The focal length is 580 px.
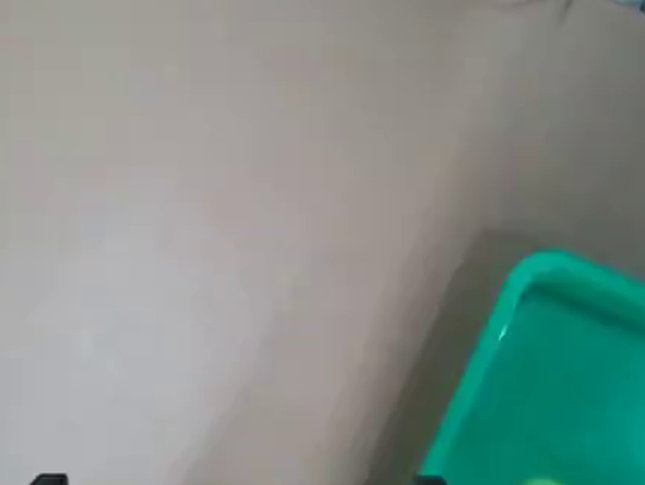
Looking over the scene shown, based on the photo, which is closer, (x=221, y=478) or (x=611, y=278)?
(x=611, y=278)

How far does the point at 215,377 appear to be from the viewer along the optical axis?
1.580ft

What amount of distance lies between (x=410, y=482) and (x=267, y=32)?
392mm

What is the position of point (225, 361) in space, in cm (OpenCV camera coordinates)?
(-8.2, 10.0, 48.2)

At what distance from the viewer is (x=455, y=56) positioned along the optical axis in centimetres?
48.8

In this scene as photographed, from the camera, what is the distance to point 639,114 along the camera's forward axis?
0.489 m

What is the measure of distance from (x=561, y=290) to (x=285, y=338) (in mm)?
226

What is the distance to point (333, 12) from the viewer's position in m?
0.486

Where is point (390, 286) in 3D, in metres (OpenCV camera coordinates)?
(0.055, 0.037, 0.485)

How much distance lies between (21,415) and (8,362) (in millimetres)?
48

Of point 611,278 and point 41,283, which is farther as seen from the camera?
point 41,283

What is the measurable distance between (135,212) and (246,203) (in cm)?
9.4

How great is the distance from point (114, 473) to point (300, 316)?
0.704ft

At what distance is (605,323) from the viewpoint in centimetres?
48.7

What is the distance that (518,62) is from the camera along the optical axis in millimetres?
488

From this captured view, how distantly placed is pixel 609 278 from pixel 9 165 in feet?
1.600

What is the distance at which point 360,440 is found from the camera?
0.484 metres

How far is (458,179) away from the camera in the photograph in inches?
19.16

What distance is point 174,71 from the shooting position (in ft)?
1.586

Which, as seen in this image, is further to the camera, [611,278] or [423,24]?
[423,24]

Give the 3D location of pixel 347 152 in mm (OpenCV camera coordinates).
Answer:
(19, -72, 485)
